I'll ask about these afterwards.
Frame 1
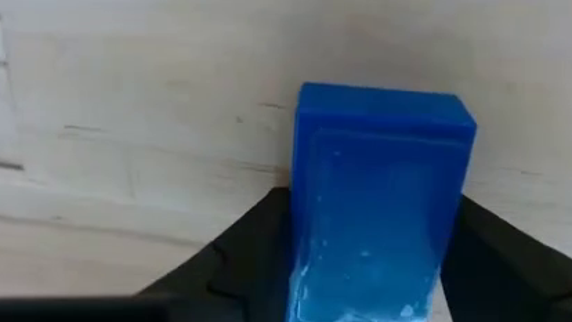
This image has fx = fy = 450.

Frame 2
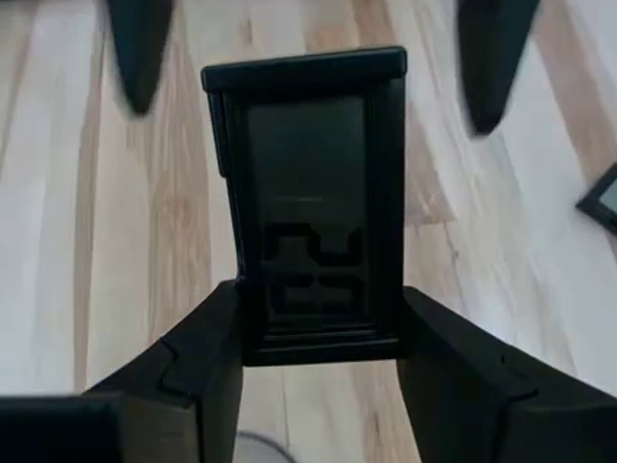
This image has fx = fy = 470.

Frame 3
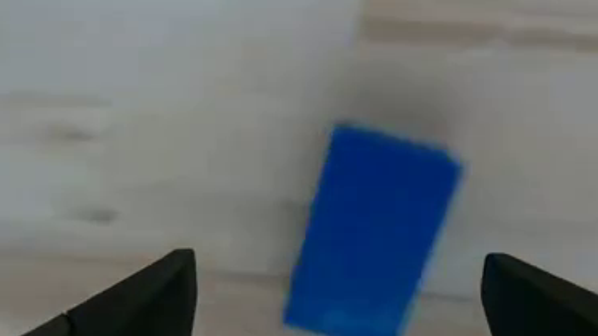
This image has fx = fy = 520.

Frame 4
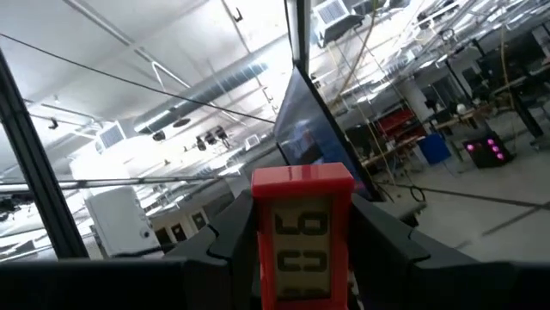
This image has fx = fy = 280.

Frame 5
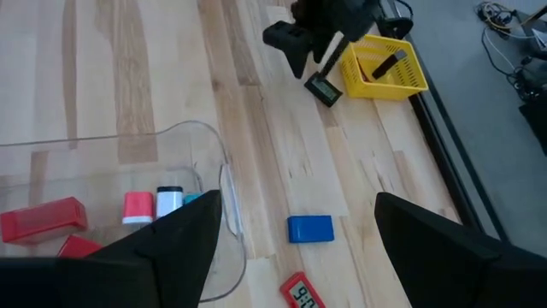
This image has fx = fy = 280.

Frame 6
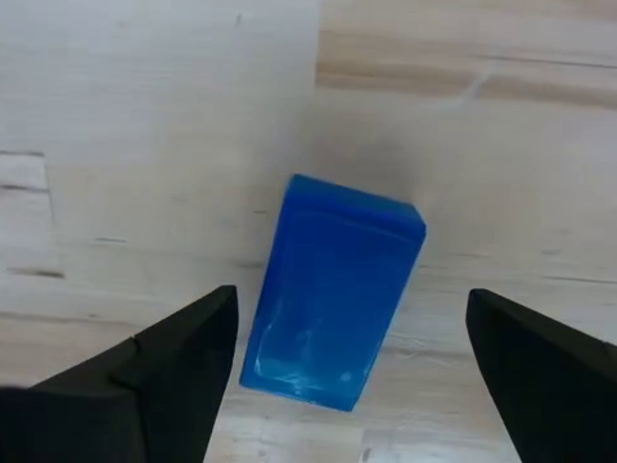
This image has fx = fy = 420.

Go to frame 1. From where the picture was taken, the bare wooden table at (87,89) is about 4 inches away.
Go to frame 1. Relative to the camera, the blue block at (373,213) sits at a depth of 4 inches.
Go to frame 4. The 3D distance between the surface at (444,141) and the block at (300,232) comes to 238 inches.
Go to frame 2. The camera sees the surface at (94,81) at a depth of 16 inches.
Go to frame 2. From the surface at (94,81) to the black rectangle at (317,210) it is 15 inches.
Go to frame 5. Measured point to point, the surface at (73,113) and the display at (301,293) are 15 inches apart.
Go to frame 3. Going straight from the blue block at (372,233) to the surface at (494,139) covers 2 inches.
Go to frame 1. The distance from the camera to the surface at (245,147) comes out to 4 inches.
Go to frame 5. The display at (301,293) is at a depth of 14 inches.
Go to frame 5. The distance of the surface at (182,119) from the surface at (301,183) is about 8 inches.
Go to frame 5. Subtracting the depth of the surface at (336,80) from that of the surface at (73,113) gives -7 inches.
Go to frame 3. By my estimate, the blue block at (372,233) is 6 inches from the camera.
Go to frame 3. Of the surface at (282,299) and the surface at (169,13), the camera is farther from the surface at (282,299).
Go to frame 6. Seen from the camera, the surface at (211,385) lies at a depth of 3 inches.
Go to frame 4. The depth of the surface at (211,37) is 120 inches.
